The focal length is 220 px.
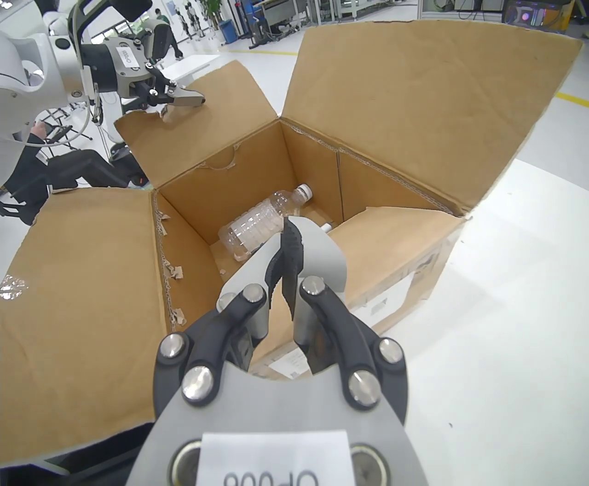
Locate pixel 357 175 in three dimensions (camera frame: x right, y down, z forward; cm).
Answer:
(8.5, -7.4, 26.2)

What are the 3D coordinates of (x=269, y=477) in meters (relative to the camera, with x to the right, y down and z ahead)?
(-0.003, 0.051, 0.045)

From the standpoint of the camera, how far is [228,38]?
4.832 metres

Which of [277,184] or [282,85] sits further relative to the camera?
[282,85]

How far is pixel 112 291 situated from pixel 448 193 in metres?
0.292

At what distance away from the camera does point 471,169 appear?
0.515ft

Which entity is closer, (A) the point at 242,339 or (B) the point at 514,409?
(A) the point at 242,339

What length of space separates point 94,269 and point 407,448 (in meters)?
0.258

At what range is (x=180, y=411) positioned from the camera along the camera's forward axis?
52 millimetres

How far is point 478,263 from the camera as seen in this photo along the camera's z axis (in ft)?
0.915

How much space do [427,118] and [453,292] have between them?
0.213 m

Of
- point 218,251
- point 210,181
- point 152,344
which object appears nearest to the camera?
point 152,344

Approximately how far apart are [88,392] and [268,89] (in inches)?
124.86

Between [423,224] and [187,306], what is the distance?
0.745ft

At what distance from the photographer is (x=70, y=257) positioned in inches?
8.17

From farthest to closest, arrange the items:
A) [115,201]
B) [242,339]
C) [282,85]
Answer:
[282,85] → [115,201] → [242,339]

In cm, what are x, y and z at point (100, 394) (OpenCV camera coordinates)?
(-11.8, 10.0, 13.4)

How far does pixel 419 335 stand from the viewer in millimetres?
256

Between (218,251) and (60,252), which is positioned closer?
(60,252)

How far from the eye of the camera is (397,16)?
3.073 meters

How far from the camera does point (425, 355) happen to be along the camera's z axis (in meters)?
0.242

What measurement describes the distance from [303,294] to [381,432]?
0.139ft

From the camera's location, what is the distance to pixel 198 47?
4.838 meters
